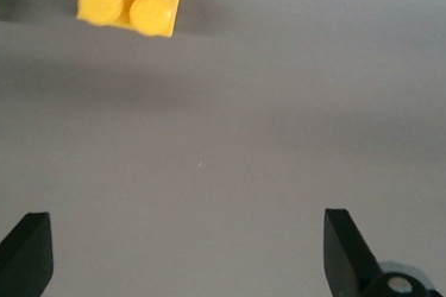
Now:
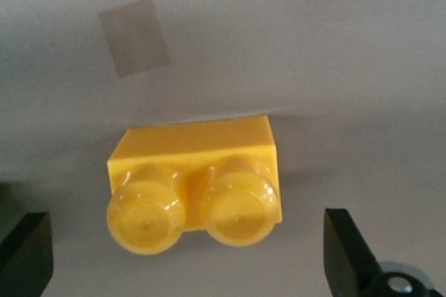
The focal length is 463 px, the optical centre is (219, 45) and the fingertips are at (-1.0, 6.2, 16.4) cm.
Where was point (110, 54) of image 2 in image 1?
out of view
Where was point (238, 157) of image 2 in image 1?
out of view
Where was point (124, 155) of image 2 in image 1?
out of view
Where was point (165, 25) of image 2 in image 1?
out of view
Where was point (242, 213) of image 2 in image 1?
[151, 11]
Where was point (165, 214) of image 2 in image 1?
[112, 3]
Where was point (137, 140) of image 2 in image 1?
out of view
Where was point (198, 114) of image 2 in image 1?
out of view
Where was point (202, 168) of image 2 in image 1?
out of view
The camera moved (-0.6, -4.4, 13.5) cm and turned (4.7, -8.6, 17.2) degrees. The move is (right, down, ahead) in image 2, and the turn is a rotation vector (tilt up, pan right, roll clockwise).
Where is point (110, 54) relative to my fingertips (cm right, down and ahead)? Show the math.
Match in image 1: out of view, so can't triangulate
Depth ≈ 19.7 cm
Right of the camera = (x - centre x) * depth / focal length = (110 - 219) * 19.7 / 463 = -4.6 cm
Down from the camera = (y - centre y) * depth / focal length = (54 - 45) * 19.7 / 463 = 0.4 cm
Offset = (right, down, depth) - fingertips = (-4.6, 0.4, 19.7) - (-1.0, 6.2, 16.4) = (-3.6, -5.8, 3.3) cm
Between the fingers? no
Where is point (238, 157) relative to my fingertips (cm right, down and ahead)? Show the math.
Match in image 1: out of view, so can't triangulate
Depth ≈ 16.6 cm
Right of the camera = (x - centre x) * depth / focal length = (238 - 219) * 16.6 / 463 = 0.7 cm
Down from the camera = (y - centre y) * depth / focal length = (157 - 45) * 16.6 / 463 = 4.0 cm
Offset = (right, down, depth) - fingertips = (0.7, 4.0, 16.6) - (-1.0, 6.2, 16.4) = (1.7, -2.2, 0.2) cm
Between the fingers? no
